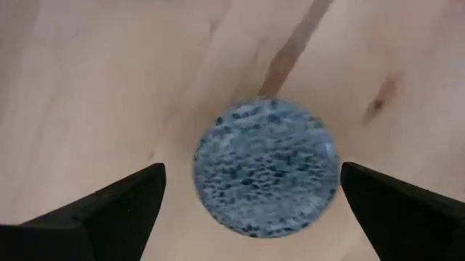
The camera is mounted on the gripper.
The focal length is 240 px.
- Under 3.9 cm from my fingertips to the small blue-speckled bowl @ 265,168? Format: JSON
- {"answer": true}
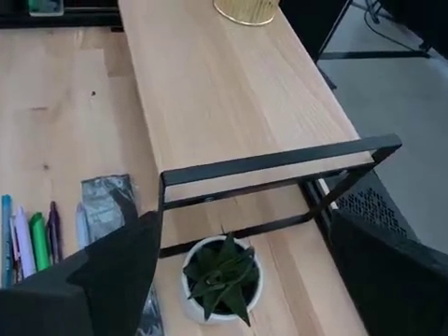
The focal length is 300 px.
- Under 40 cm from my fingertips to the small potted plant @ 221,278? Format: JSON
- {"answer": true}
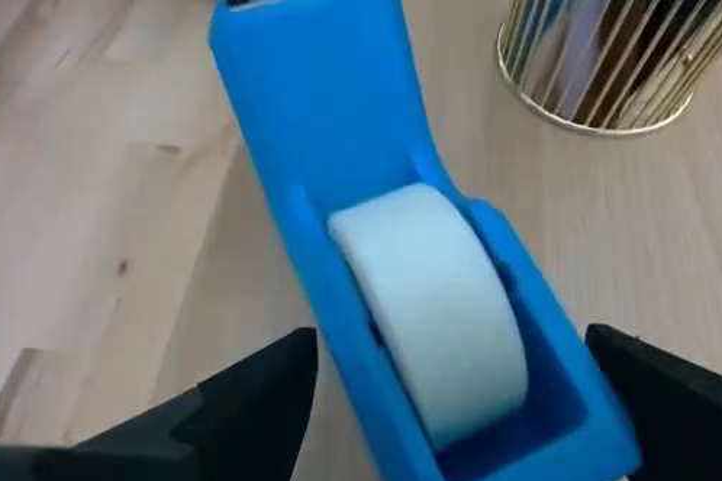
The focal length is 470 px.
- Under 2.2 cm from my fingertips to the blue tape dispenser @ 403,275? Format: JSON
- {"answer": false}
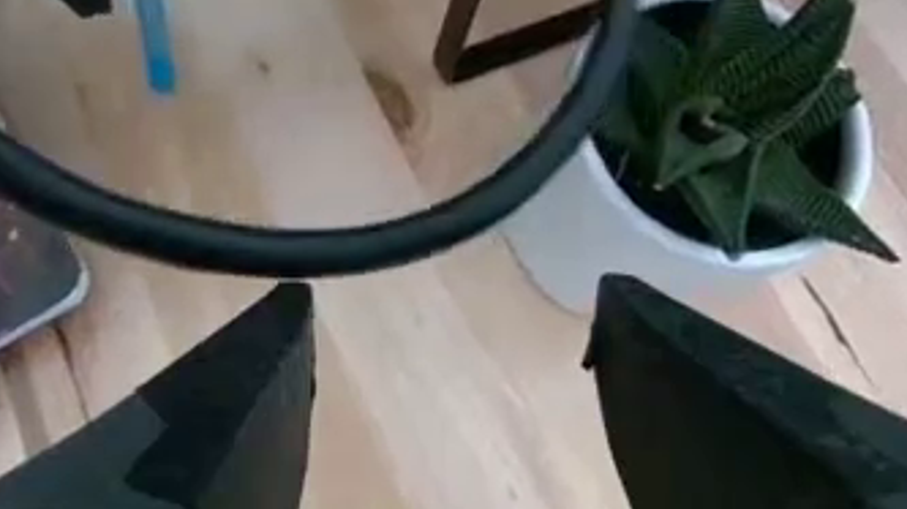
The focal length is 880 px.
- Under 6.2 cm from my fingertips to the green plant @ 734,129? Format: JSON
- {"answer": false}
